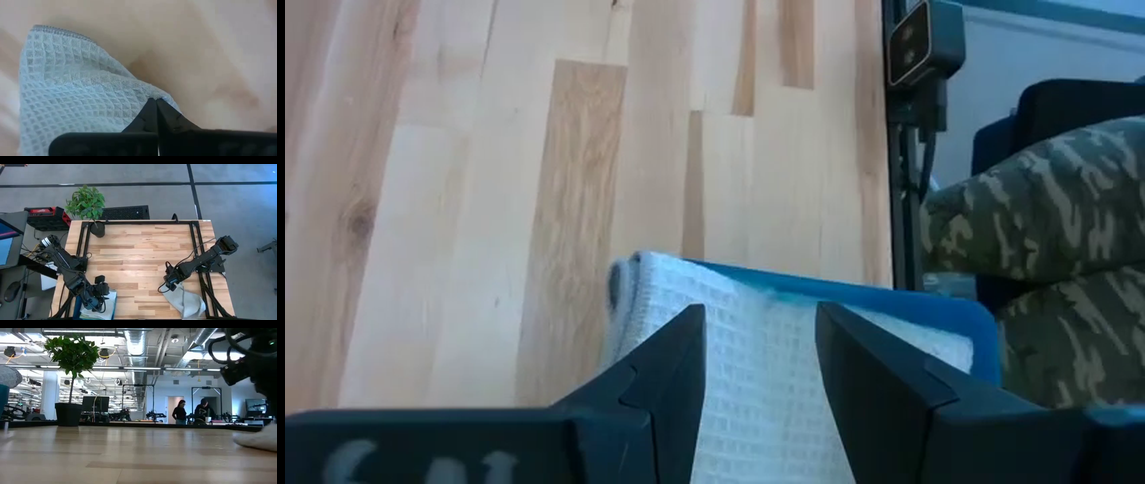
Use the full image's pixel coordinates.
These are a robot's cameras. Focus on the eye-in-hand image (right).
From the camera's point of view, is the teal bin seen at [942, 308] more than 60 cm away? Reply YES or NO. NO.
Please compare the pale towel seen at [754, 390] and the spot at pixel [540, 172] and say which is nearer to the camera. The pale towel seen at [754, 390].
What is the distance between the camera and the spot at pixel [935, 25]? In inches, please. Roughly 10.7 in.
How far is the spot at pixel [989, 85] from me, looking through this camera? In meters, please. Roughly 1.269 m.
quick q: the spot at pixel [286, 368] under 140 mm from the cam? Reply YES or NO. NO.
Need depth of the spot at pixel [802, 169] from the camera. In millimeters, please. Roughly 298 mm.
